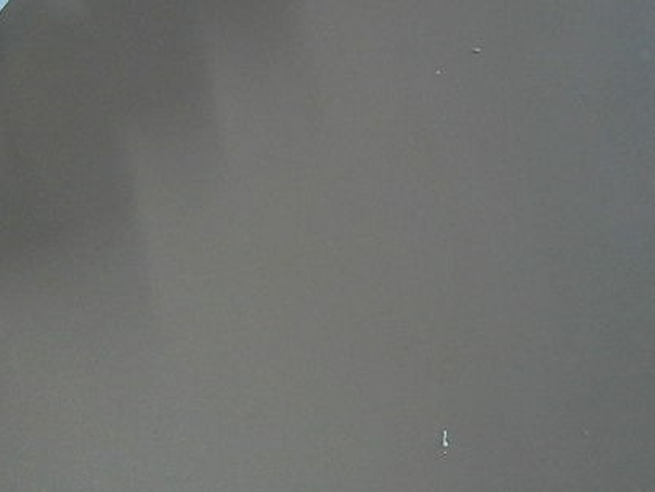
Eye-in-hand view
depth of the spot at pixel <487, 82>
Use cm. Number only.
36.9
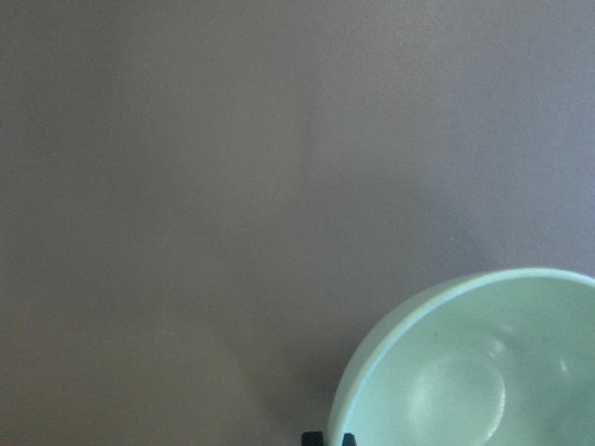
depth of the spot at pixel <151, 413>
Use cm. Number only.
20.3
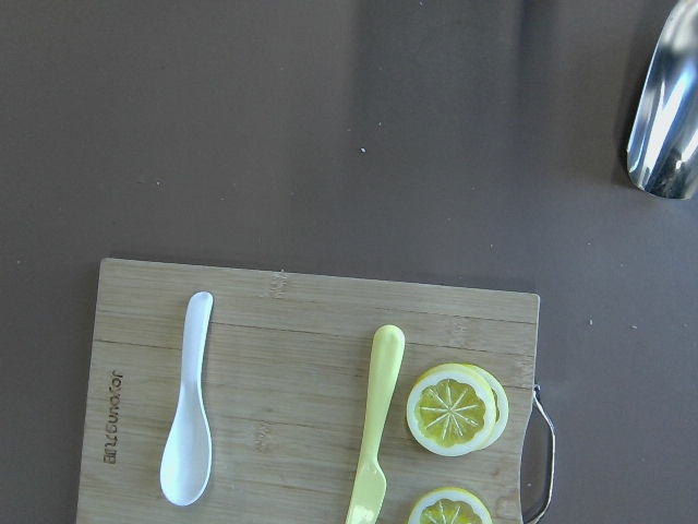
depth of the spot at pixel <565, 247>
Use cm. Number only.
36.0
